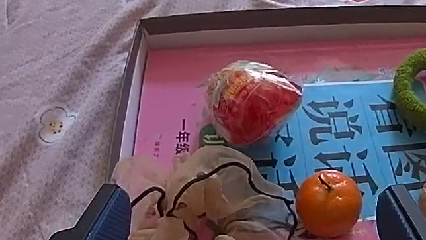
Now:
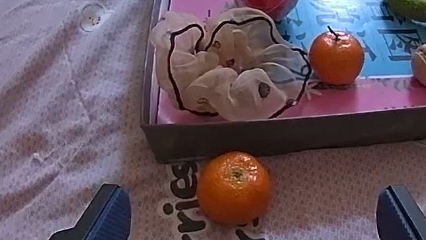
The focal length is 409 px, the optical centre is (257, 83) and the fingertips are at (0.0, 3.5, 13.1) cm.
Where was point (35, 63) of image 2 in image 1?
out of view
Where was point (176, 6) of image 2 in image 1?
[146, 114]
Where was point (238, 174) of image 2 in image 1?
out of view
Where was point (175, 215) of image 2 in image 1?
out of view
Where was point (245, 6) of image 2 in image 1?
[221, 137]
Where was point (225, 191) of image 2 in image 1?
out of view
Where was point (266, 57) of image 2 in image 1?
[243, 212]
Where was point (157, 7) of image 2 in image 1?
[123, 115]
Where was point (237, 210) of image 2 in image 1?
out of view
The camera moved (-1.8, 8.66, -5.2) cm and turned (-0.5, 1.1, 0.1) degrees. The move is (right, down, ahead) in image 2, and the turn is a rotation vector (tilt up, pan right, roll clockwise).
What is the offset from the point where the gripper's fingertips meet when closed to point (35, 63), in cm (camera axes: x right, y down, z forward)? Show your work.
In image 1: out of view, so can't triangulate
Estimated depth ~ 29.3 cm
Right of the camera ~ -17.8 cm
Down from the camera ~ -1.6 cm
From the fingertips = (right, down, depth) - fingertips = (-17.8, -1.6, 29.3) - (0.0, 3.5, 13.1) = (-17.8, -5.1, 16.2) cm
Between the fingers? no
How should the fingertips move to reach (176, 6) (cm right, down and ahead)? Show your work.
In image 1: (146, 114)
Lens distortion: small
Corrected for the turn = (146, 114) rotated by (0.5, -1.1, -0.1) degrees = (138, 111)
Disparity in y = 111 - 6 = 105 px
Pixels from centre = 111 - 83 = 28 px
Depth = (focal length * move down - pixels from centre * move ahead) / disparity = (409 * 8.66 - 28 * (-5.2)) / 105 = (3541.94 - (-145.6)) / 105 = 3687.54 / 105 = 35.1 cm
Right of the camera ~ -7.2 cm
Down from the camera ~ -6.7 cm
From the fingertips = (right, down, depth) - fingertips = (-7.2, -6.7, 35.1) - (0.0, 3.5, 13.1) = (-7.2, -10.2, 22.0) cm
Between the fingers? no
